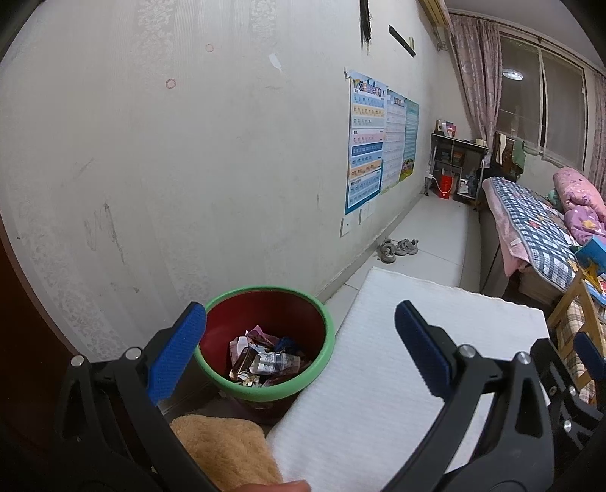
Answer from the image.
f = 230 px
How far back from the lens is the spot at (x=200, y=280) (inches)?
19.5 inches
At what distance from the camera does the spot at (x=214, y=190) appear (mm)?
453 millimeters
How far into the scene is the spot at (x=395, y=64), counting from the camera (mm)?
938 millimeters
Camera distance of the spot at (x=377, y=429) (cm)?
22.9 centimeters
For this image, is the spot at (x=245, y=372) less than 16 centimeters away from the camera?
nope
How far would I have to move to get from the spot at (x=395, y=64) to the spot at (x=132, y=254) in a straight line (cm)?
141.9 centimeters
